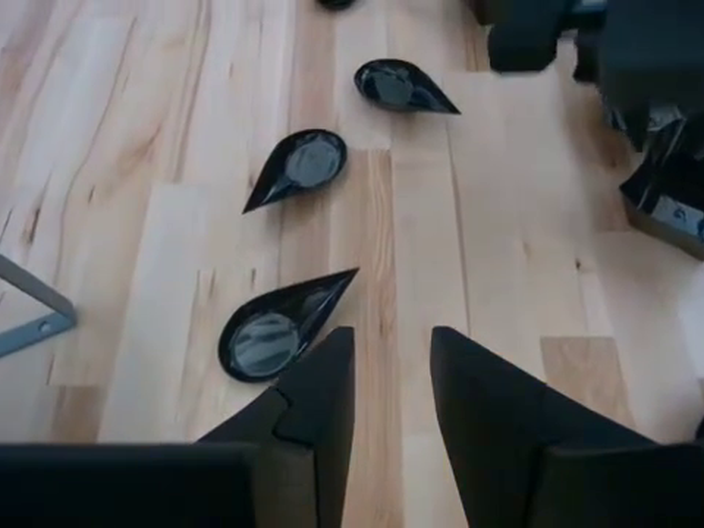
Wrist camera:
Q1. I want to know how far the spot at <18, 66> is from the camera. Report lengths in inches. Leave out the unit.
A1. 16.0

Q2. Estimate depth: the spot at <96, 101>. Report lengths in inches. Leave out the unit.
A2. 15.2

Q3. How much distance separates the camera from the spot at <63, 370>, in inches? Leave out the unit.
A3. 11.4

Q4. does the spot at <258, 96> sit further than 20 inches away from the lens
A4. no

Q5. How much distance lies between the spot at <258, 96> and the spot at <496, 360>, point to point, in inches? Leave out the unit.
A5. 13.8

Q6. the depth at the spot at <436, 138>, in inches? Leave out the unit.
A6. 14.3

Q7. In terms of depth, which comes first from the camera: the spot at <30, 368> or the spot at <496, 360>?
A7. spot at <496, 360>

